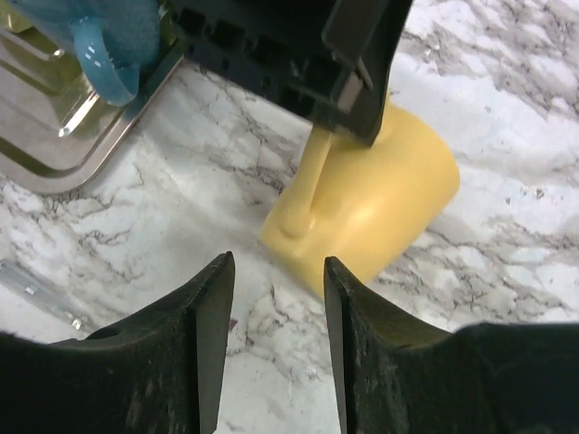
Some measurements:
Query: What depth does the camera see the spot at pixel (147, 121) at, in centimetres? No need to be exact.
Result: The spot at pixel (147, 121) sits 27 cm from the camera.
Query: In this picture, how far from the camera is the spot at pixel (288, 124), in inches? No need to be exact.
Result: The spot at pixel (288, 124) lies at roughly 11 in from the camera.
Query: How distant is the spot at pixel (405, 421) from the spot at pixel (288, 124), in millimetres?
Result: From the spot at pixel (288, 124) to the spot at pixel (405, 421) it is 243 mm.
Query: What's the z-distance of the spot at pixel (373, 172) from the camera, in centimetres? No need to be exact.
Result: In this image, the depth of the spot at pixel (373, 172) is roughly 19 cm.
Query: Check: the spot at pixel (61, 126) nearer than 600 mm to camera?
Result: yes
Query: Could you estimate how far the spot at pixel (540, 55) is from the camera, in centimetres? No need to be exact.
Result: From the viewpoint of this photo, the spot at pixel (540, 55) is 29 cm away.
